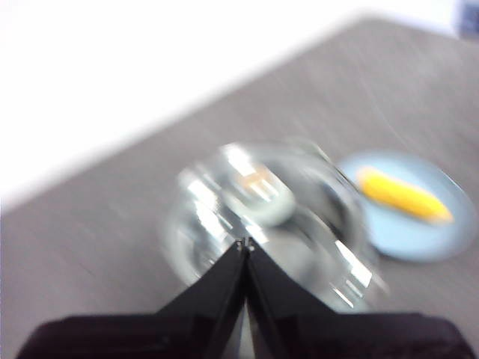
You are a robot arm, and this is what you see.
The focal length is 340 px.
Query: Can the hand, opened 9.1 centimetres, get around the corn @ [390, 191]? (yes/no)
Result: yes
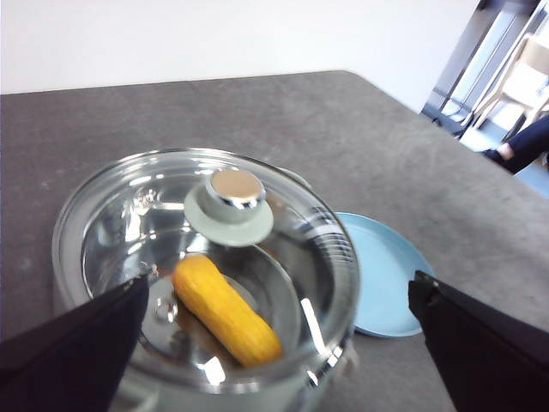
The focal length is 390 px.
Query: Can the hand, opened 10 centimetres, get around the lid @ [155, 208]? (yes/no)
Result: no
